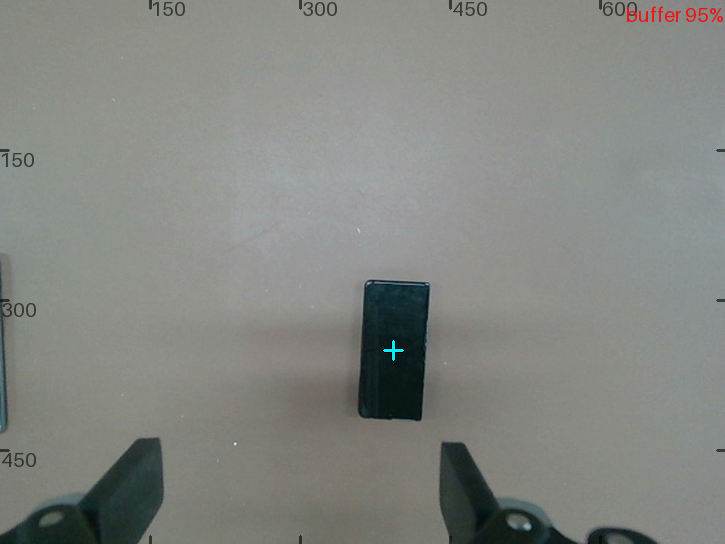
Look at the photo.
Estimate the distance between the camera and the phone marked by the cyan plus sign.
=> 52.8 centimetres
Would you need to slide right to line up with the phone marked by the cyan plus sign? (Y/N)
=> Y
